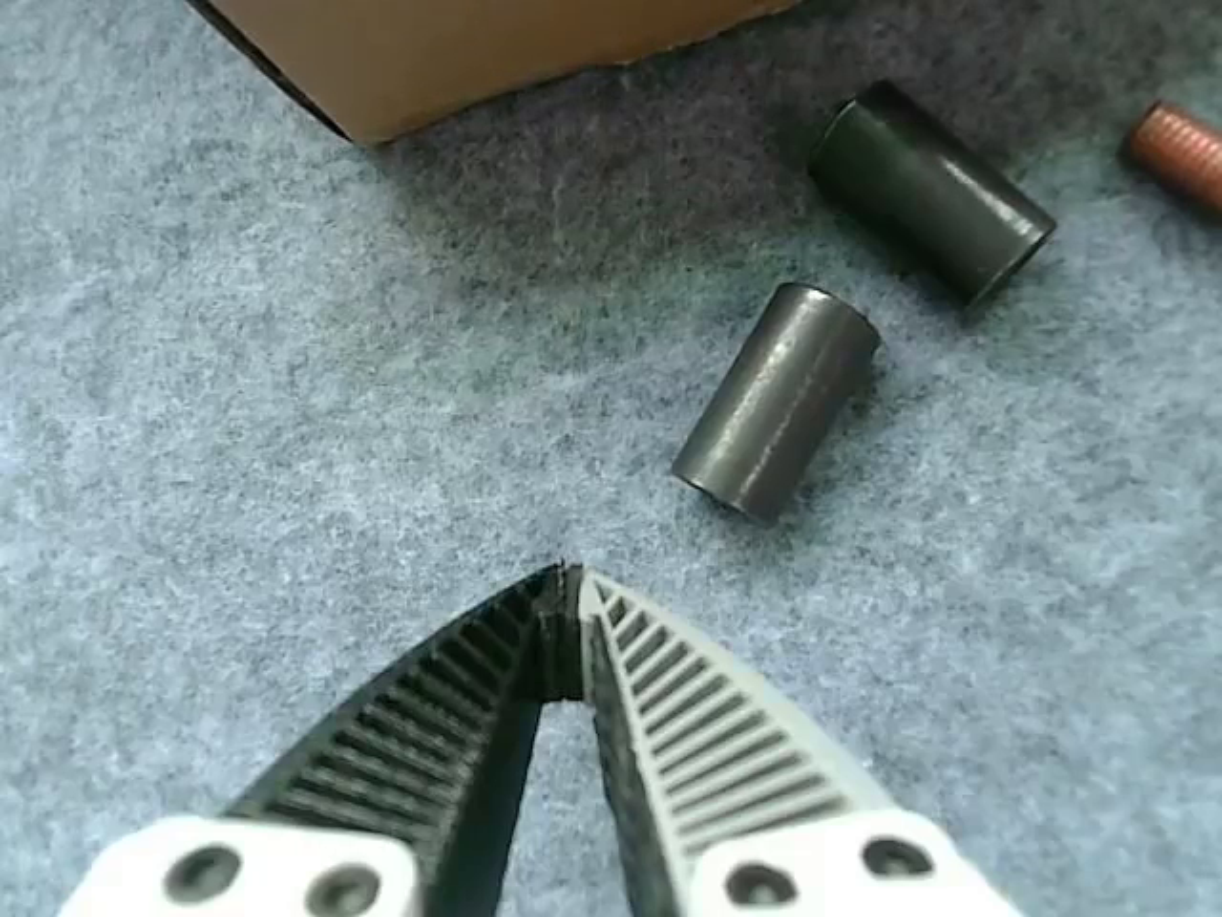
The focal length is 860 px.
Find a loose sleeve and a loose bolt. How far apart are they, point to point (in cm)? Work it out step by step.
Loose sleeve: at (779, 398), depth: about 12.2 cm
Loose bolt: at (1177, 148), depth: about 12.1 cm
Difference in the image plane: about 6.6 cm
Depth difference = 12.2 - 12.1 = 0.1 cm
Total distance = sqrt(difference in the image plane^2 + depth difference^2) = sqrt(6.6^2 + 0.1^2) = 6.6 cm
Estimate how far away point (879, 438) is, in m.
0.131
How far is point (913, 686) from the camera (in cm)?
12.9
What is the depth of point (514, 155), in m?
0.143
